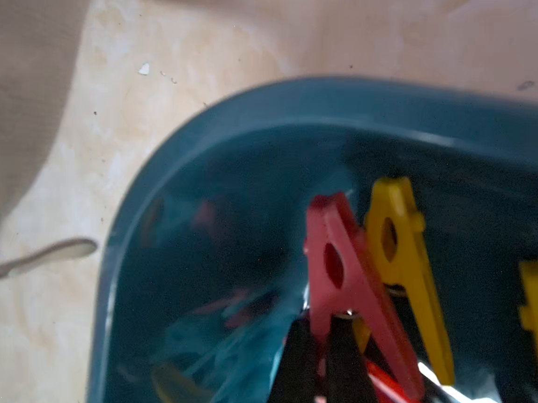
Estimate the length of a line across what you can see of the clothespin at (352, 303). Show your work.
Real size: about 2.1 cm
Opposite edges: (310, 322), (385, 290)
Size in the image = sqrt((385 - 310)^2 + (322 - 290)^2) = 82 px
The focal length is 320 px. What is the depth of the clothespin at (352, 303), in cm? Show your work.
Distance from the camera = focal length * real size / size in the image = 320 * 2.1 / 82 = 8.2 cm
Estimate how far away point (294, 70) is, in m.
0.115
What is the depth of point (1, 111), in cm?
6.2
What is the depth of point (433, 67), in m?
0.095
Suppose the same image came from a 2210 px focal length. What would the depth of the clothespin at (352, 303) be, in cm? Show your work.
Distance from the camera = focal length * real size / size in the image = 2210 * 2.1 / 82 = 56.6 cm
